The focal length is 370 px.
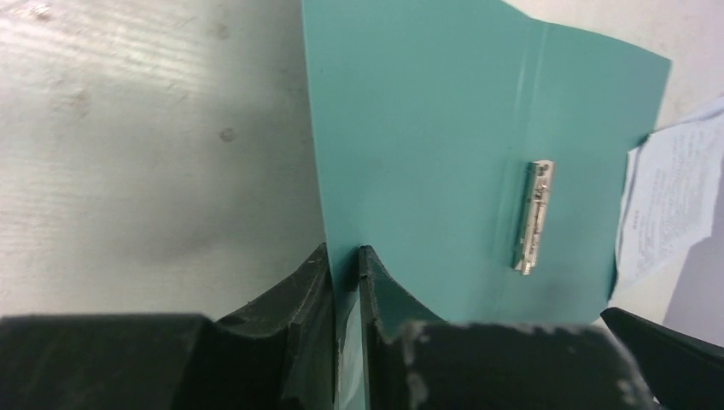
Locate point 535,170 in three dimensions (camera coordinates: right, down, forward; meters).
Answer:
(0.144, -0.032, 0.301)

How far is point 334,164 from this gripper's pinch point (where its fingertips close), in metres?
0.07

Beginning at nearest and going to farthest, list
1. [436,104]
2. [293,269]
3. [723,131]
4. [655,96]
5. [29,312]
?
[29,312]
[293,269]
[436,104]
[655,96]
[723,131]

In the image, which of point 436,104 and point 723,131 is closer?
point 436,104

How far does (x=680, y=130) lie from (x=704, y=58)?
3.39 inches

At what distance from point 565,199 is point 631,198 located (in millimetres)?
141

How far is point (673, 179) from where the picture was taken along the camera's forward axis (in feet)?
1.56

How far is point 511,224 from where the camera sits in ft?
1.02

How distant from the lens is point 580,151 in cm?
34.2

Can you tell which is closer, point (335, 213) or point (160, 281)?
point (160, 281)

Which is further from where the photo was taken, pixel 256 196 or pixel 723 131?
pixel 723 131

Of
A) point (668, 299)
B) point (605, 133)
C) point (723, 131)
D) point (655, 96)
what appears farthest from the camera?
point (668, 299)

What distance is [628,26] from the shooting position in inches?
13.31

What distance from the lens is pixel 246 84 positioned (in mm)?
177

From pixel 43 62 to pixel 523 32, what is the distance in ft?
0.91

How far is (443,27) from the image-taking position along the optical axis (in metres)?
0.23

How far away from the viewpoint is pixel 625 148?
0.39 m

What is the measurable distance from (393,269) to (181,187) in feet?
0.47

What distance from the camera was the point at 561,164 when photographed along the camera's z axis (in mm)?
330

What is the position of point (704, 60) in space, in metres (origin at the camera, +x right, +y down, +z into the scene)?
(0.416, -0.180, 0.441)

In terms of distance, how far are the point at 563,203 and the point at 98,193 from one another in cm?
36.1

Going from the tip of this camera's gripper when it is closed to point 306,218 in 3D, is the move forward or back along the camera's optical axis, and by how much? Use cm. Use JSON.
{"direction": "forward", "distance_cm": 6.2}

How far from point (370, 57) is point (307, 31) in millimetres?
39

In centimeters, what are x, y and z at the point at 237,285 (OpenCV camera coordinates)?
(-6.6, 4.1, 20.0)

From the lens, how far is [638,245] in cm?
46.7

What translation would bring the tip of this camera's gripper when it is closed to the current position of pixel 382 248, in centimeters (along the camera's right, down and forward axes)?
(2.0, 0.9, 9.4)

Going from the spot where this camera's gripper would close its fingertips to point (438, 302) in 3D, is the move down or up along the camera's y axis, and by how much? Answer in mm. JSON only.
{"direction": "down", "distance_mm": 56}
